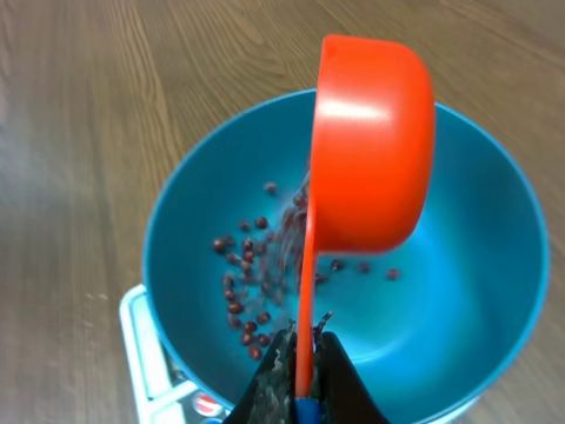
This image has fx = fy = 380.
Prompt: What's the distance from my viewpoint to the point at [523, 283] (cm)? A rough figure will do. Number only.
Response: 14

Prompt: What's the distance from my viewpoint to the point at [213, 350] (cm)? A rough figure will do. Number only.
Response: 17

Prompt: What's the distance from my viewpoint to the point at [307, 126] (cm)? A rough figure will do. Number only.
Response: 22

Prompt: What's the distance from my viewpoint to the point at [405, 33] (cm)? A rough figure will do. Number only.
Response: 41

